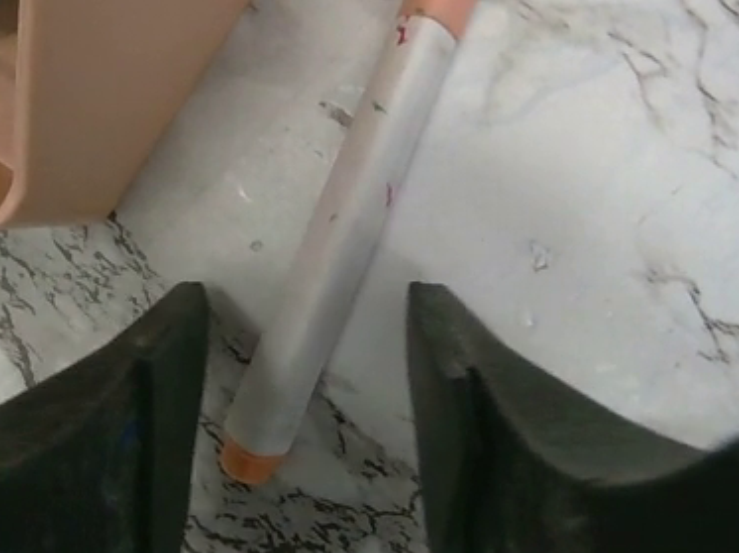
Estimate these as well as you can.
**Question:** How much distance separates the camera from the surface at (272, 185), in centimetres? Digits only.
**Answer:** 15.4

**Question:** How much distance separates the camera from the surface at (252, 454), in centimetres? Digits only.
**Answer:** 15.3

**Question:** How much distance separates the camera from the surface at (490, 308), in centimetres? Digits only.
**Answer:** 15.5

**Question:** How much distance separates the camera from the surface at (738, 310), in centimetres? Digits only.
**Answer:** 15.5

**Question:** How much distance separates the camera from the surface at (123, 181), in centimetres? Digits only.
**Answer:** 14.9

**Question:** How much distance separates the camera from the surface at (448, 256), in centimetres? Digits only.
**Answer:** 15.5

